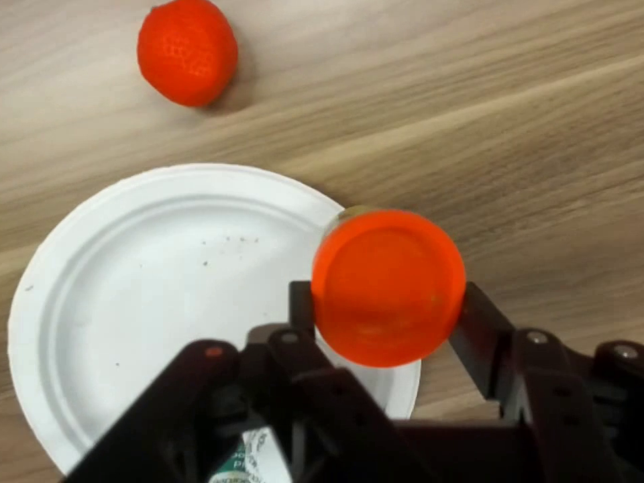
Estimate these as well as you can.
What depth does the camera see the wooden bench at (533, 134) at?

0.260 m

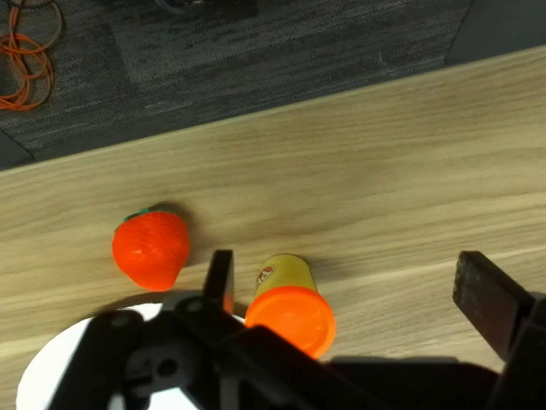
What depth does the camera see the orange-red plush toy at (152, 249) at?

0.229 m

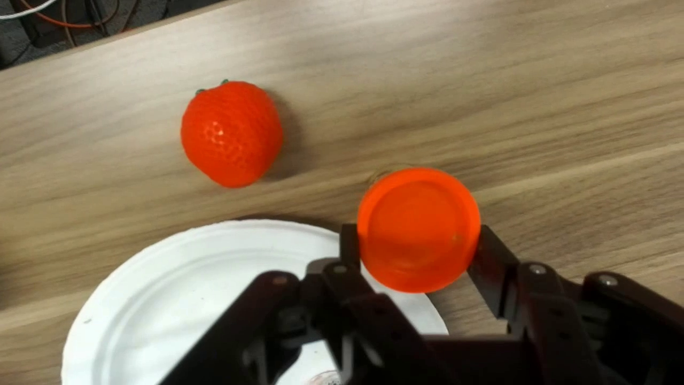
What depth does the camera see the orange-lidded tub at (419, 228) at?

0.159 m

